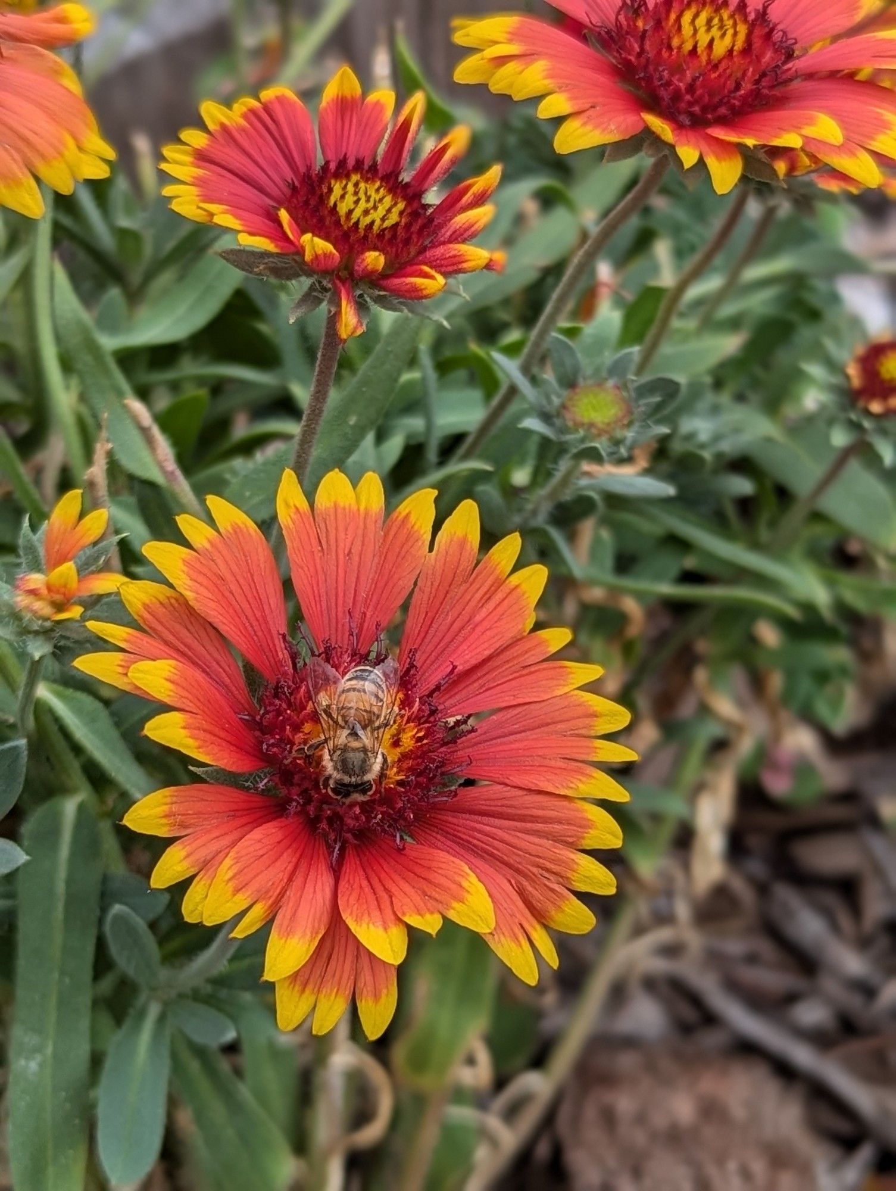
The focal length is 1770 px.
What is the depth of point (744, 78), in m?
0.19
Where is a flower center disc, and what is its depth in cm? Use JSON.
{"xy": [395, 778], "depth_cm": 18.2}
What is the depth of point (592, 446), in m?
0.20
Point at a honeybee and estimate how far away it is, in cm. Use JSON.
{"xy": [353, 724], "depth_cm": 17.5}
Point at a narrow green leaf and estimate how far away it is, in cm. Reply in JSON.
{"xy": [99, 379], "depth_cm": 20.9}
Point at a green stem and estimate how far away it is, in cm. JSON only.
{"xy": [565, 299], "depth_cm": 19.5}
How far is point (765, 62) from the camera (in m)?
0.19
